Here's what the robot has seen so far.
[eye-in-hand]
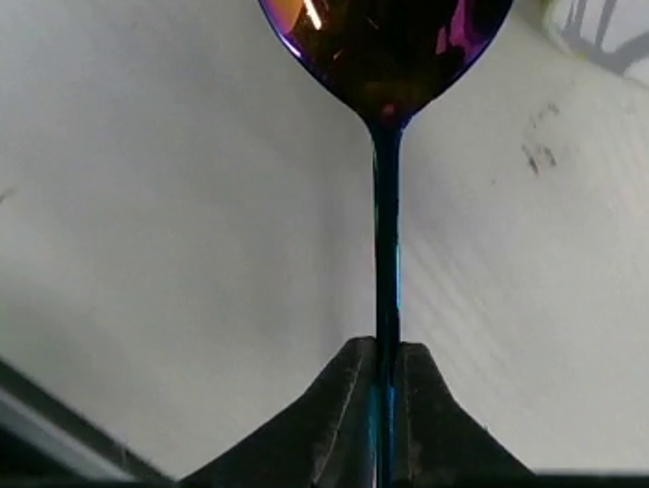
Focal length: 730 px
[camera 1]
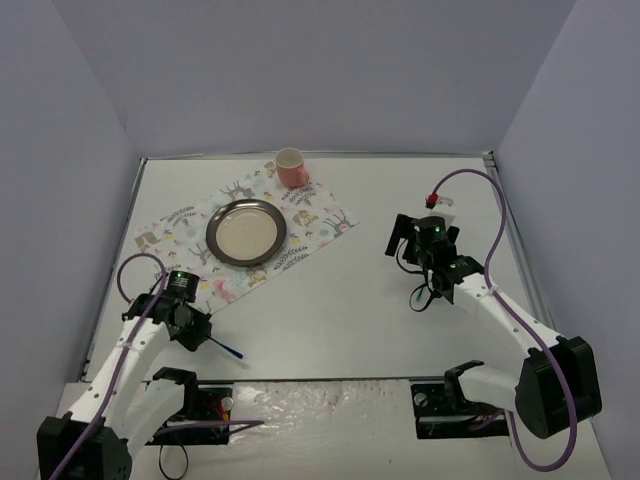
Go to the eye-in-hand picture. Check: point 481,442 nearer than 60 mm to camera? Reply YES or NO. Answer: NO.
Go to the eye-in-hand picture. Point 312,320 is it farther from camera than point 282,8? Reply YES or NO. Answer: YES.
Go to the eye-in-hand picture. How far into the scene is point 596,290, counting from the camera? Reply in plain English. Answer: That's 185 mm.
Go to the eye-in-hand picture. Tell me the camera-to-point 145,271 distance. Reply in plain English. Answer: That's 174 mm.
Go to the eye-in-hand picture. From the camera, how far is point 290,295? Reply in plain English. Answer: It's about 180 mm away.
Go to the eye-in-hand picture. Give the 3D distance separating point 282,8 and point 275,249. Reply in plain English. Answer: I'd say 69 mm.
